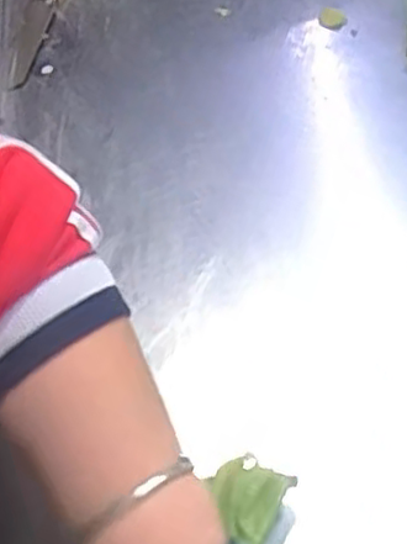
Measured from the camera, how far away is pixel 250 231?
0.564 m

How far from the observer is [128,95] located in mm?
648

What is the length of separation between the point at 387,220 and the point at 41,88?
12.29 inches

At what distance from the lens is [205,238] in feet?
1.832

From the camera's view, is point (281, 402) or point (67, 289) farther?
point (281, 402)

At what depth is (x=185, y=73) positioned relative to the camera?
67.0 centimetres

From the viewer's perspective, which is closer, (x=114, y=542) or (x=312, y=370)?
(x=114, y=542)

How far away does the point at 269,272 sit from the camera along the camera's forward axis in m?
0.543

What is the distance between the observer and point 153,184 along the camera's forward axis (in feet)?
1.925

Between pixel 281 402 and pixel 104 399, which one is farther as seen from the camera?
pixel 281 402

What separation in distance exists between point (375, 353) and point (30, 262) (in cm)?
24.6

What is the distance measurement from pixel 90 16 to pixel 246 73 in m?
0.160

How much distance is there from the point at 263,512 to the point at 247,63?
0.393m

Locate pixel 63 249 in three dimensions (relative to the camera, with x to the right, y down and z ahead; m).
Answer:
(-0.064, -0.011, 0.367)

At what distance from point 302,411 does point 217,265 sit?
11.5cm

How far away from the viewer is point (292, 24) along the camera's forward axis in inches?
26.68

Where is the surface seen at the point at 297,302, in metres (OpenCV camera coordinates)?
(0.064, 0.020, 0.528)

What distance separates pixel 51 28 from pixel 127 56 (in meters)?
0.078

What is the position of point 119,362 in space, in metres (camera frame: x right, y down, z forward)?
(-0.038, 0.040, 0.372)

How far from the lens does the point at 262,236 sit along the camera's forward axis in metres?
0.561

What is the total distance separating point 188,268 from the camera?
0.546 meters
